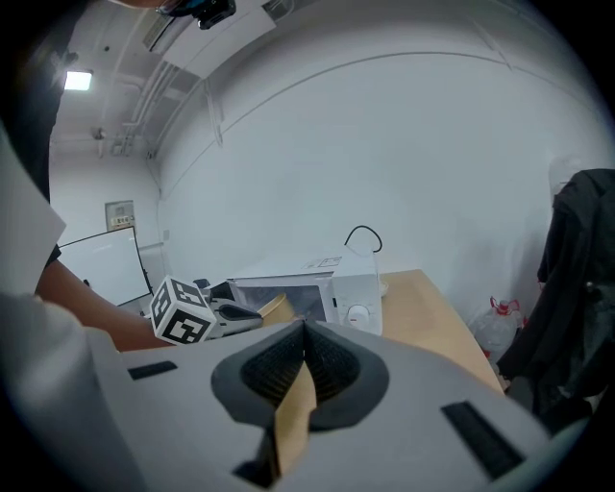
Out of pixel column 336, row 292 and pixel column 318, row 374, which is closer in? Answer: pixel column 318, row 374
Is pixel column 362, row 315 less than 300 millimeters out from the lens? (Y/N) Answer: Y.
please estimate depth for pixel column 381, row 172
Measure in millimetres. Number only. Answer: 655
Let me know the depth of pixel column 233, row 225. Measure in millimetres. Number only. Answer: 1074
